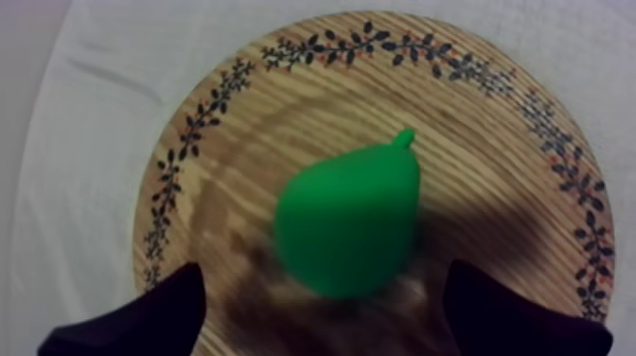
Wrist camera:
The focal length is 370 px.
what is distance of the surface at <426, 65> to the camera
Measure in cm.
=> 20.0
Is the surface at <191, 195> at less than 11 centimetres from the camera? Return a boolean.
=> False
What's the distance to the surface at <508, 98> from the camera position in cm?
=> 18.4
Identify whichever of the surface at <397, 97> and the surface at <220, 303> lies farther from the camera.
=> surface at <220, 303>
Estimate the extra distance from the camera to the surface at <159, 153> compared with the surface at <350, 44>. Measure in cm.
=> 4.0
